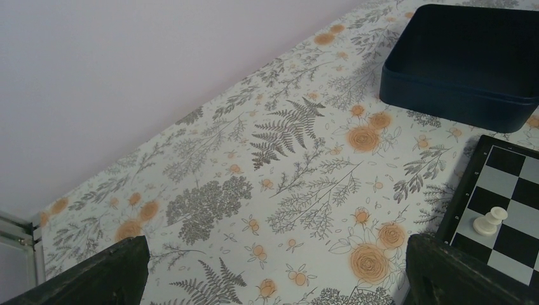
The cream-white pawn, left or right of the fingertips, and how much? Tell me briefly. Approximately 209 mm to the right.
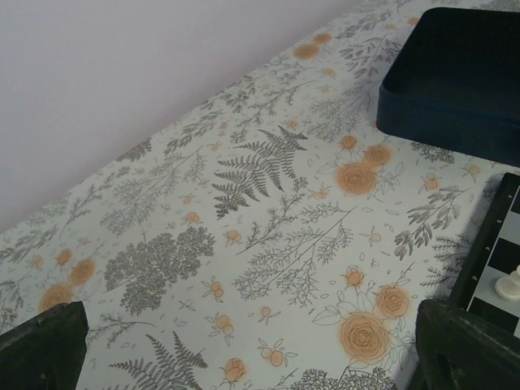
The cream-white pawn, left or right of the fingertips, and how much? Tell me briefly. Approximately 209 mm to the right.
